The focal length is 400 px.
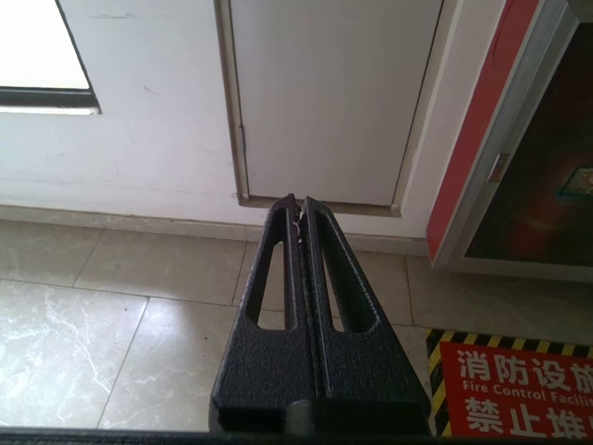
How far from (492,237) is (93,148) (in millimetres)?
1276

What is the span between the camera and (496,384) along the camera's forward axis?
1214 mm

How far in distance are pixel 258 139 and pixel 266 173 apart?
136 millimetres

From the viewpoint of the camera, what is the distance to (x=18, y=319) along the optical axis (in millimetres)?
1306

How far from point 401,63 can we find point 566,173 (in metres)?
0.47

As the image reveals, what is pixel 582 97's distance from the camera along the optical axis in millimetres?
879

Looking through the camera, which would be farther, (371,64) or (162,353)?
(162,353)

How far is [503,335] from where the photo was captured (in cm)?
131.9

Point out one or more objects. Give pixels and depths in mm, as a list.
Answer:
- red floor sign (540,389): 1207 mm
- tiled floor (21,334): 1272 mm

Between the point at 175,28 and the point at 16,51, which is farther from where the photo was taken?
the point at 16,51

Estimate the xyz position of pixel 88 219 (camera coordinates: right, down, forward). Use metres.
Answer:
(-0.835, -0.015, 1.560)

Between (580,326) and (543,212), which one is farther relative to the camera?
(580,326)

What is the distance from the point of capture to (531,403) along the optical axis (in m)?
1.18

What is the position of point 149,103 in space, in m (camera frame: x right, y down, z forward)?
(-0.437, -0.355, 1.178)

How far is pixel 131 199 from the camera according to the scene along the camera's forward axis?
1474 millimetres

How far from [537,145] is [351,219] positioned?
2.023ft

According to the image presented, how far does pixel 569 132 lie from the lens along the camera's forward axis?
0.94 meters

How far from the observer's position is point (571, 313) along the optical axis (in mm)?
1378
